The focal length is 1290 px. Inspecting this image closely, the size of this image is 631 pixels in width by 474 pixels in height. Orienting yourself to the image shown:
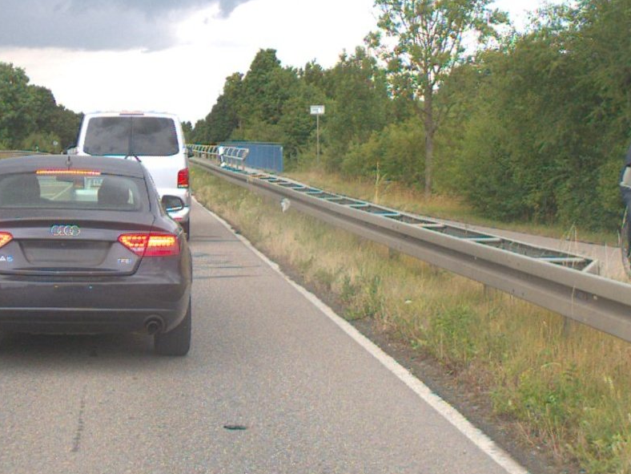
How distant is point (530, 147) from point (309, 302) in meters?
14.7

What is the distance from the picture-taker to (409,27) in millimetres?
33265

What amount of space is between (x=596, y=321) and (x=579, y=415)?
109 cm

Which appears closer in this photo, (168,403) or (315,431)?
(315,431)

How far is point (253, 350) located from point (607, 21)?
1252 cm

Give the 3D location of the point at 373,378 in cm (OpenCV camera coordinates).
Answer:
(37, 88, 873)

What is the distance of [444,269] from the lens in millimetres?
12944

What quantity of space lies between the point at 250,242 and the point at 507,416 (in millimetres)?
12973

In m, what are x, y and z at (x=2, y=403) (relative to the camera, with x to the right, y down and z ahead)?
(-1.87, 0.95, 7.67)

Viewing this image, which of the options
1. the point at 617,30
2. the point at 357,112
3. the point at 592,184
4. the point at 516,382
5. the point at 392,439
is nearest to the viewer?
the point at 392,439

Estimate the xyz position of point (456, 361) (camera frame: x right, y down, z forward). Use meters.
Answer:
(0.91, 0.77, 8.75)

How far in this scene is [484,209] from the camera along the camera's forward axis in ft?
91.8

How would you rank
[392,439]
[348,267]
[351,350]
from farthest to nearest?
[348,267], [351,350], [392,439]

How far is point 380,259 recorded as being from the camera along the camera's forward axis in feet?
48.3

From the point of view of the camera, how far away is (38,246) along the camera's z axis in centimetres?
838

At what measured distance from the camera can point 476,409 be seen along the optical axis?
7.75 m

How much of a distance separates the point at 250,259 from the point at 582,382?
10149 millimetres

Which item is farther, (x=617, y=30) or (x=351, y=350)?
(x=617, y=30)

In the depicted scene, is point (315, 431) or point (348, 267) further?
point (348, 267)

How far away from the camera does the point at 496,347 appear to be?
8.93 m

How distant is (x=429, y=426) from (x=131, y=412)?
1.69m

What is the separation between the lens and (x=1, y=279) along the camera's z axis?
327 inches

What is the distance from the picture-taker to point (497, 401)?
25.9ft
